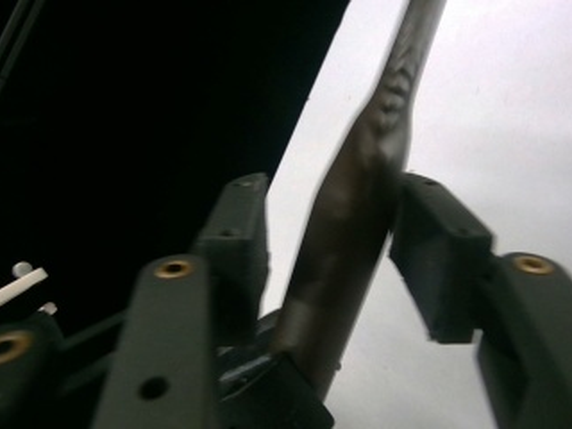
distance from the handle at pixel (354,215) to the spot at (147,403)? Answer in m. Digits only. 0.061
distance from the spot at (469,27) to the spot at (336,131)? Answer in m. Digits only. 0.124
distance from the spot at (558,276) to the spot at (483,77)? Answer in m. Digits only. 0.195
